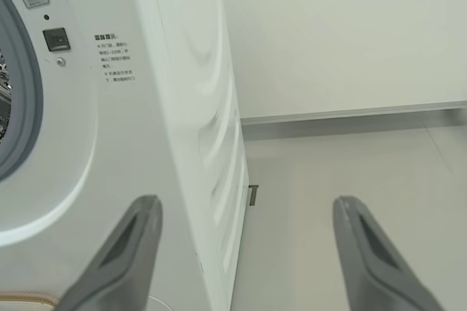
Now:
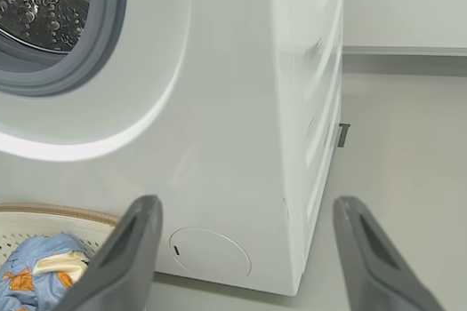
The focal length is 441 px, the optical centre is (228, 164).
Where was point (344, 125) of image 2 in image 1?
[253, 186]
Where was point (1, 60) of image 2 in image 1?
out of view
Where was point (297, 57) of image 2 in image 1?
[193, 133]
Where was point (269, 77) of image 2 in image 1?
[167, 155]
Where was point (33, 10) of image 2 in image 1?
out of view
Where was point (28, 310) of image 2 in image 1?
out of view
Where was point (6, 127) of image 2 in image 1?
out of view
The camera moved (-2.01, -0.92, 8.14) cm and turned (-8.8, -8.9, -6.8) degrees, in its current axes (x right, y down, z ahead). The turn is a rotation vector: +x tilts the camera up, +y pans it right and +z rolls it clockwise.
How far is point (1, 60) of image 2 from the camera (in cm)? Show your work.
Match in image 1: out of view, so can't triangulate
Depth by eye ≈ 47.4 cm
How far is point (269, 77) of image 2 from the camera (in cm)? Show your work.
Match in image 1: (167, 155)
Lens distortion: small
With the camera's turn undone = (167, 155) rotated by (8.8, 8.9, 6.8) degrees = (241, 84)
Shift in x = 241 - 269 = -28 px
Pixels from centre = 241 - 228 = 13 px
Depth = (focal length * move right - pixels from centre * move ahead) / shift = (441 * (-2.01) - 13 * 8.14) / (-28) = (-886.41 - 105.82) / (-28) = -992.23 / (-28) = 35.4 cm
